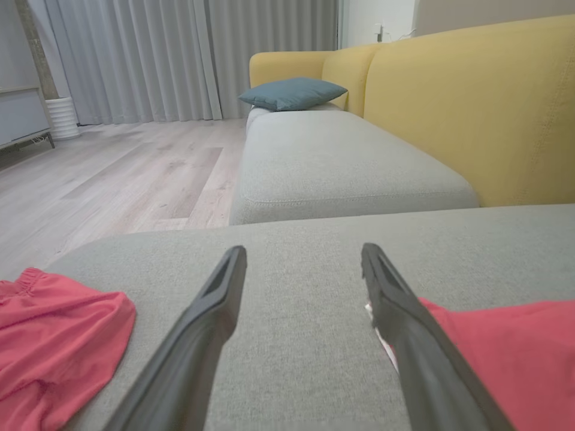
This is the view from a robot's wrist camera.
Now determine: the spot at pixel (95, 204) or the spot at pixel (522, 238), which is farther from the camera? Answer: The spot at pixel (95, 204) is farther.
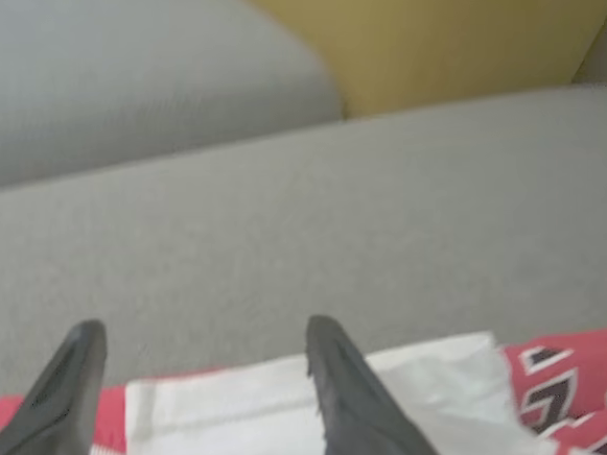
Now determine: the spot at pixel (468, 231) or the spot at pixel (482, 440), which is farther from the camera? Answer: The spot at pixel (468, 231) is farther.
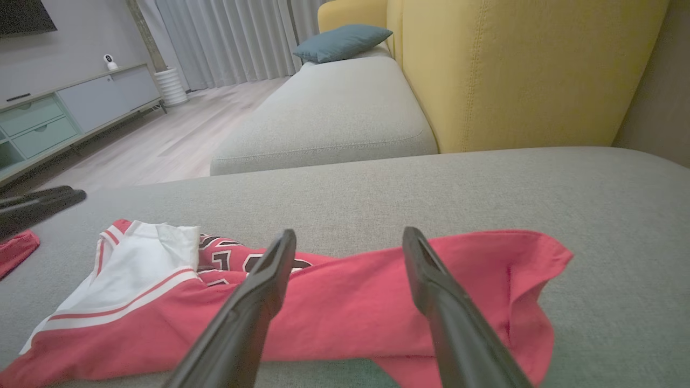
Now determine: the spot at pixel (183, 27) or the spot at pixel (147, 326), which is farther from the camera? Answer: The spot at pixel (183, 27) is farther.
